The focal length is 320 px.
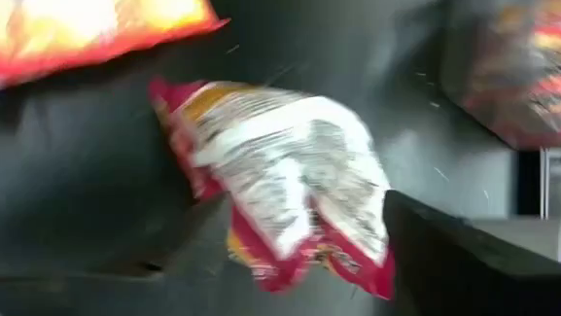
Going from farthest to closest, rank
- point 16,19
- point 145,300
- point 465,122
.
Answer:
point 465,122, point 16,19, point 145,300

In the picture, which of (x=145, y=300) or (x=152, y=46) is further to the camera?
(x=152, y=46)

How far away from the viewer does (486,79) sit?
0.28 meters

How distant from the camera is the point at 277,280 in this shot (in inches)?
4.78

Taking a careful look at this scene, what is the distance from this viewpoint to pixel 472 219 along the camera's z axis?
322mm

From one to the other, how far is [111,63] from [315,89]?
128mm

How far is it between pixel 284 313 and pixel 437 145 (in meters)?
0.21

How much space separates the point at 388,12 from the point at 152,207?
24.4 cm

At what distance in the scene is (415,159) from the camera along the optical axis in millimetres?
280

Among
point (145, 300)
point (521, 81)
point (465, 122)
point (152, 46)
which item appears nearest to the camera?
point (145, 300)

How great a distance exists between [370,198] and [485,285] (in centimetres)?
8.5

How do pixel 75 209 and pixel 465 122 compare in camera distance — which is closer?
pixel 75 209

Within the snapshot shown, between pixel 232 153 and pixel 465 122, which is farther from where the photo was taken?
pixel 465 122

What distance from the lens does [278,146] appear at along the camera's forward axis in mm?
131

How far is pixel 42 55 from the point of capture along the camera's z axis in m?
0.12

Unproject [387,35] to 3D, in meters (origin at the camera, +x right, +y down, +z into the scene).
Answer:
(0.091, -0.105, 0.268)

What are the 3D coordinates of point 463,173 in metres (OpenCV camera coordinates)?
(0.187, 0.016, 0.320)

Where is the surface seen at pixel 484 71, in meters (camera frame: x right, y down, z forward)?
(0.188, -0.079, 0.286)

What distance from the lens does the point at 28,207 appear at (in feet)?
0.45

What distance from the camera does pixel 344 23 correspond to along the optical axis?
24.2cm

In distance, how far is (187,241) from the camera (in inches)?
2.76

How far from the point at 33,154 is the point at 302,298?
0.564ft

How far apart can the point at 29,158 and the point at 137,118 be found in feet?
0.16
